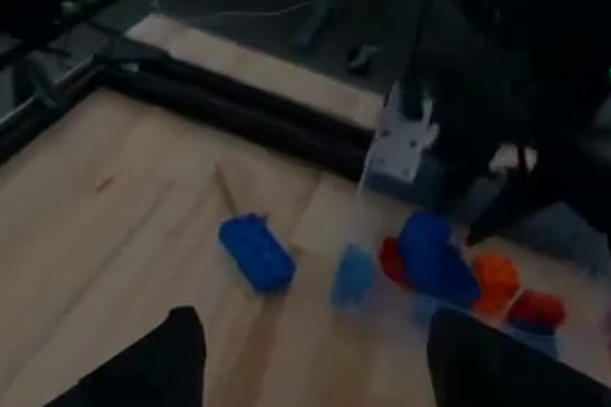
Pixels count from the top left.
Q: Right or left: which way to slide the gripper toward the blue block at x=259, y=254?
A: Left.
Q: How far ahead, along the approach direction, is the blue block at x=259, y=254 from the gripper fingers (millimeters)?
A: Roughly 329 mm.
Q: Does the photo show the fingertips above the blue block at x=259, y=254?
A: No.
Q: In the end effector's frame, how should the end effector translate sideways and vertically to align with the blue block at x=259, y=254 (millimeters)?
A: 19 mm left; 112 mm down.
